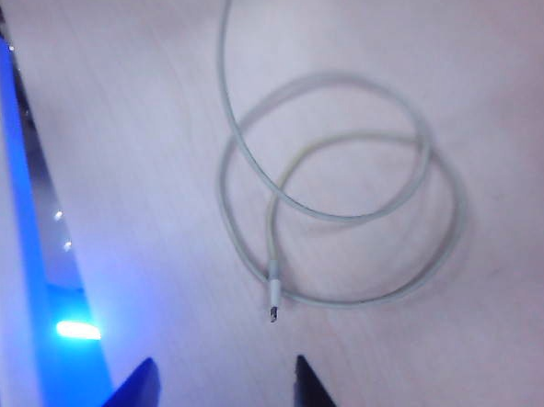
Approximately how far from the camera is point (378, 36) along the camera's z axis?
277 mm

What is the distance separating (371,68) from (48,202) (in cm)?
23.4

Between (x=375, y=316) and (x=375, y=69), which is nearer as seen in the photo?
(x=375, y=316)

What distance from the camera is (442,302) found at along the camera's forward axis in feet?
0.723

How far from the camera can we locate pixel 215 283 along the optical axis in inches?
9.63

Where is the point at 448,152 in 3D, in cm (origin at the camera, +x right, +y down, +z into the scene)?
(10.2, -2.9, 24.4)

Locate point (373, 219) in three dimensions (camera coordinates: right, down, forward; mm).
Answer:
(58, 9, 240)

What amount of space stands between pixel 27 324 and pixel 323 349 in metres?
0.182

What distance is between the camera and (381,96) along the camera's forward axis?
0.864ft

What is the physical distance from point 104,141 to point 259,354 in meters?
0.176

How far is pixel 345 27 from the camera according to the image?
0.284m

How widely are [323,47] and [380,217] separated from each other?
0.124 m

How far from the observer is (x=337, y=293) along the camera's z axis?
0.231 m

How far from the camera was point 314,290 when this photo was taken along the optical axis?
0.234m

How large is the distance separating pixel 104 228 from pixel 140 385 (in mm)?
204

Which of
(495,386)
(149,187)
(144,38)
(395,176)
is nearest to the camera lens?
(495,386)

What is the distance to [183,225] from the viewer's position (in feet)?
0.850

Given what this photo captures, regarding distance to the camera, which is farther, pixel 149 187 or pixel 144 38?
pixel 144 38

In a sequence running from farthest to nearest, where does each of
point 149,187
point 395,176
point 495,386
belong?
1. point 149,187
2. point 395,176
3. point 495,386

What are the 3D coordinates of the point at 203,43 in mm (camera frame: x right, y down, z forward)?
(-49, -115, 300)

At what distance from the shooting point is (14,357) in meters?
0.253

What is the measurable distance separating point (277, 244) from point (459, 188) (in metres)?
0.108

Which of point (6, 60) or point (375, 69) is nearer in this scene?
point (375, 69)
